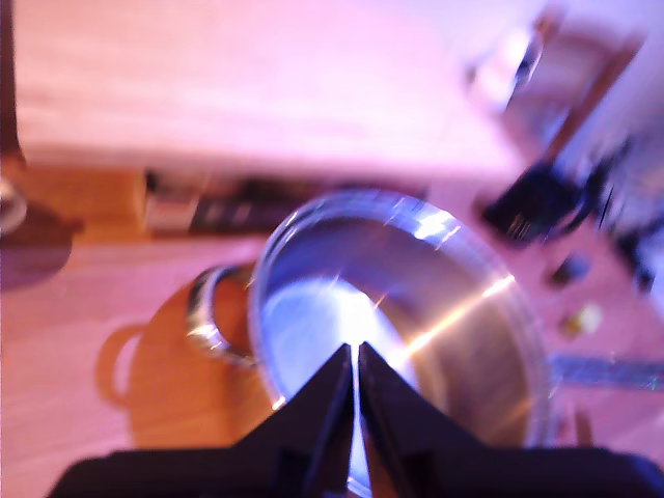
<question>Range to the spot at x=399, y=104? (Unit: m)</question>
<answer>0.479</answer>
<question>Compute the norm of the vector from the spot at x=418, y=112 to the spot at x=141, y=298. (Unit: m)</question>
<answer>0.322</answer>
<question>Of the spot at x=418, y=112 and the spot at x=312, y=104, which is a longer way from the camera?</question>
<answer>spot at x=418, y=112</answer>
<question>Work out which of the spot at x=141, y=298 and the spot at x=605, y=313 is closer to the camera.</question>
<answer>spot at x=141, y=298</answer>
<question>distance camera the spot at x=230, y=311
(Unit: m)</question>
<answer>0.420</answer>
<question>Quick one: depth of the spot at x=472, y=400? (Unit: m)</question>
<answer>0.425</answer>
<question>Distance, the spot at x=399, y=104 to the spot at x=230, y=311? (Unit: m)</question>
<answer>0.266</answer>
